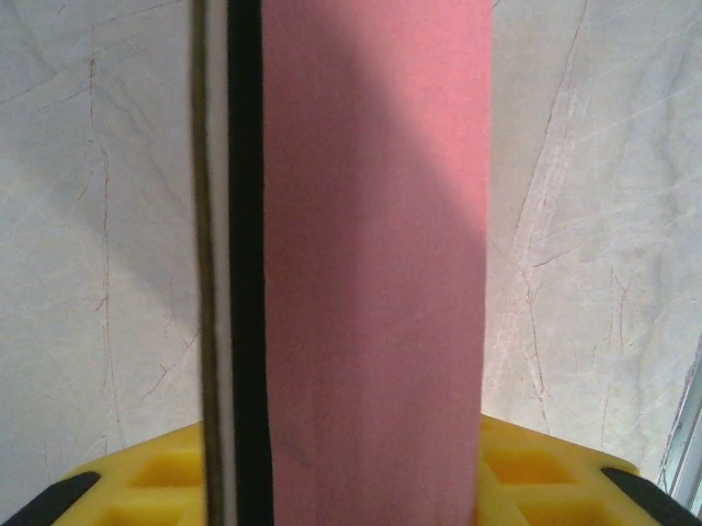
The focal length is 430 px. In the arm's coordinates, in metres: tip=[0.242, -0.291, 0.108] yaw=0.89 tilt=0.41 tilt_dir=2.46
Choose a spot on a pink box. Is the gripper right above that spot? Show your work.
Pink box: at (372, 263)
Going straight down, the gripper lands at: (348, 427)
Error right in the picture ~ 0.002 m
Error up in the picture ~ 0.037 m
Picture right, in the arm's axes = (cos(yaw), sin(yaw)) = (cos(0.89), sin(0.89)) = (0.629, 0.777)
Picture up, in the arm's axes = (-sin(yaw), cos(yaw)) = (-0.777, 0.629)
Move = error right * picture right + error up * picture up = 0.002 * (0.629, 0.777) + 0.037 * (-0.777, 0.629) = (-0.027, 0.025) m
Target = tip + move = (0.242, -0.291) + (-0.027, 0.025) = (0.215, -0.266) m
Length of the move = sqrt((-0.027)**2 + 0.025**2) = 0.037 m
Lined up (within 0.02 m)? 0.037 >= 0.02, so no
